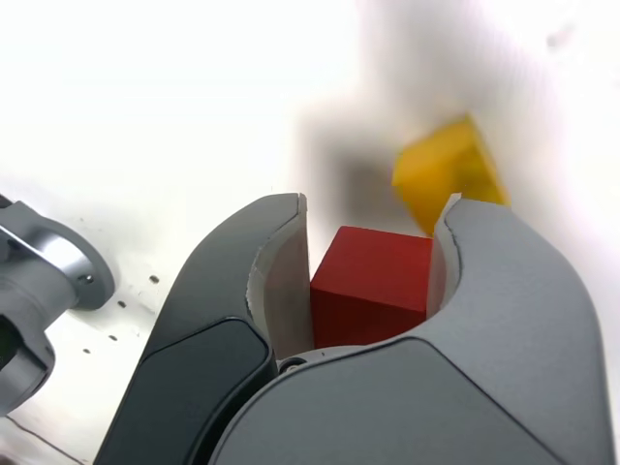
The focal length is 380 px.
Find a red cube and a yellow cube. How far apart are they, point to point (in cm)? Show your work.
Red cube: pixel (369, 286), depth ≈ 12.7 cm
Yellow cube: pixel (444, 165), depth ≈ 16.6 cm
Gap in the image plane ≈ 6.2 cm
Depth gap = 16.6 - 12.7 = 3.9 cm
Total distance = √(gap in the image plane² + depth gap²) = √(6.2² + 3.9²) = 7.3 cm
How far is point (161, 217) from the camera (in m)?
0.289
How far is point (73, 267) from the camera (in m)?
0.325
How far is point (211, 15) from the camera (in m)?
0.195
